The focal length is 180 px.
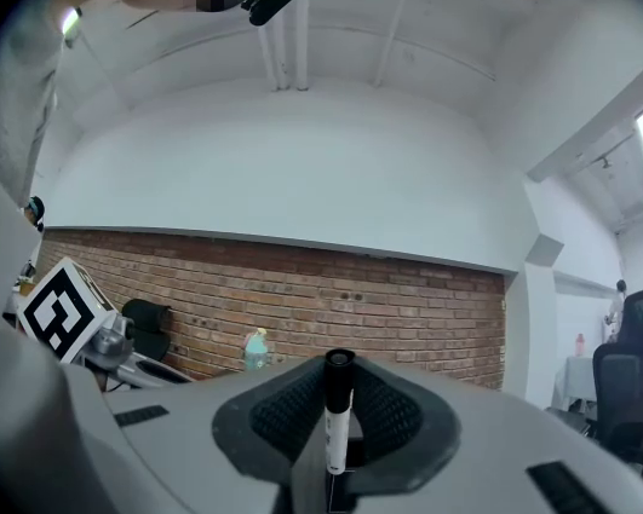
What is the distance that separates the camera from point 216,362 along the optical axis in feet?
2.673

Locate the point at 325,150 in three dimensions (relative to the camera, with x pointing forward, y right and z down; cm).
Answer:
(103.2, 1.1, -64.3)

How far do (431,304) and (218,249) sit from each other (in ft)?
4.071

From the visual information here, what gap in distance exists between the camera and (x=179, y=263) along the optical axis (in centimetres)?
97.7

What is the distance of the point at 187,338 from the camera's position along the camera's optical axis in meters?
0.850

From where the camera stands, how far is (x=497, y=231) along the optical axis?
0.878m

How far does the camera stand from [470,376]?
0.744m

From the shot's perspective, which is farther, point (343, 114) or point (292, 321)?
point (343, 114)

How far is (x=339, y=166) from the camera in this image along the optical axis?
3.260ft

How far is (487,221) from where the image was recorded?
0.898m

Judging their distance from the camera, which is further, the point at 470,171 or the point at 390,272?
the point at 470,171

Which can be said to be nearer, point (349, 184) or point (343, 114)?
point (349, 184)

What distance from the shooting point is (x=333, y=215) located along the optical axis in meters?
0.896

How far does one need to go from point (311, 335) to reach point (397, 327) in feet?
1.462

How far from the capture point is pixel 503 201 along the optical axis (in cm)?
96.0

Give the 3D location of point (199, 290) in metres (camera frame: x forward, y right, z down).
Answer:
(0.927, -0.683, 0.178)

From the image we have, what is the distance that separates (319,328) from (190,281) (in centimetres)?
77.2

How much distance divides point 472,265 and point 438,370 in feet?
2.067

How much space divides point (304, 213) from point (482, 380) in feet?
4.757

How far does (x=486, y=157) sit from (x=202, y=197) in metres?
2.096

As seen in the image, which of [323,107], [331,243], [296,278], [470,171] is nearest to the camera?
[331,243]

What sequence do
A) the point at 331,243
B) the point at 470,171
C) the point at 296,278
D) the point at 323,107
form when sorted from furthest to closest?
the point at 323,107
the point at 470,171
the point at 296,278
the point at 331,243

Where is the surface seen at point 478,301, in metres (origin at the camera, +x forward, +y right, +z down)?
(0.878, 0.975, 0.270)
